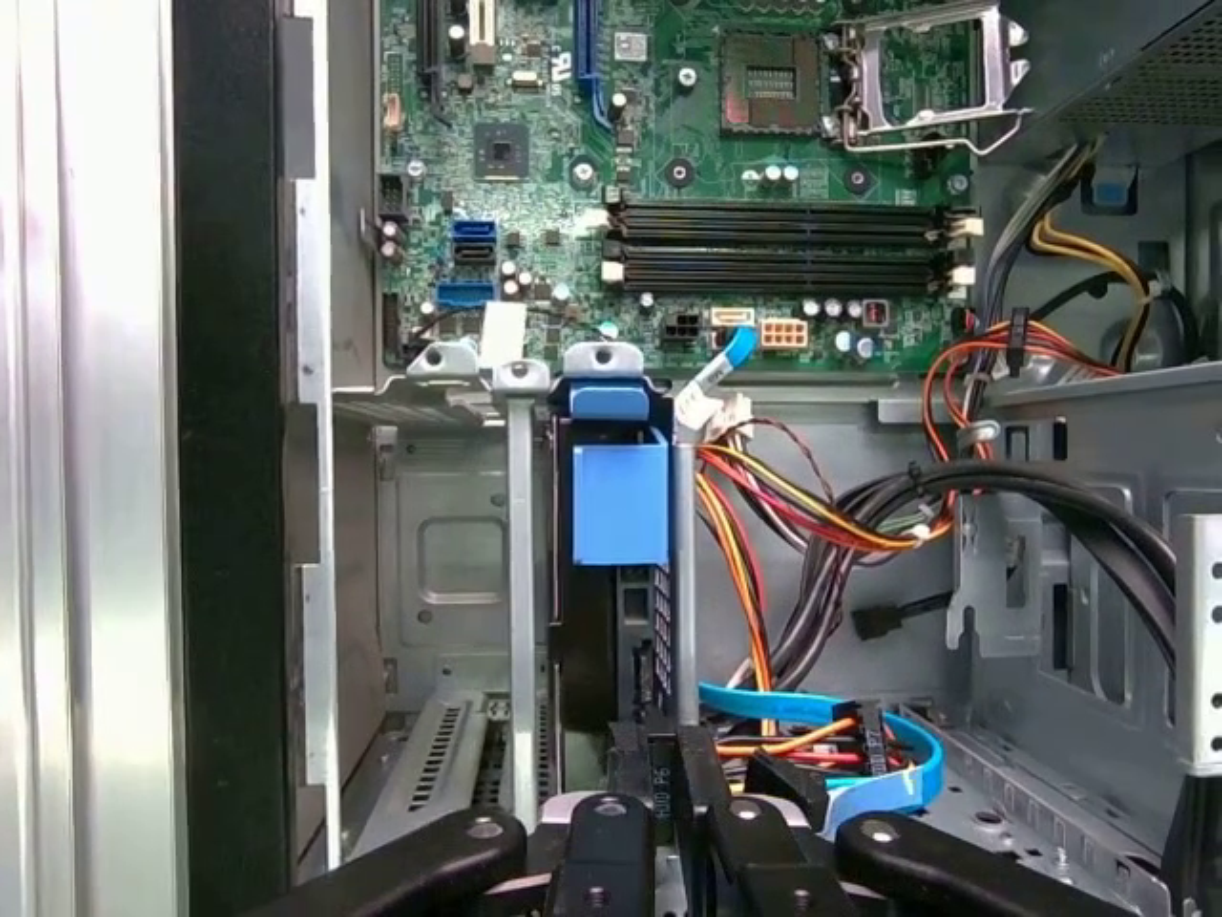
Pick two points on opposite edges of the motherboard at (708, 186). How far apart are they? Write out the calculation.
Physical size ~ 24.3 cm
Edge pixels: (379, 186), (970, 186)
Apparent size = 970 - 379 = 591 px
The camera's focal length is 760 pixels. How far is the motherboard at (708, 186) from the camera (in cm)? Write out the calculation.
Distance = focal length * physical size / apparent size = 760 * 24.3 / 591 = 31.2 cm
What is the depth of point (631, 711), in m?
0.170
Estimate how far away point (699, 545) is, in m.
0.320
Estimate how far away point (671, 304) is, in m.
0.307
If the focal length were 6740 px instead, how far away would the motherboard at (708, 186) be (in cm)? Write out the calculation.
Distance = focal length * physical size / apparent size = 6740 * 24.3 / 591 = 277.1 cm
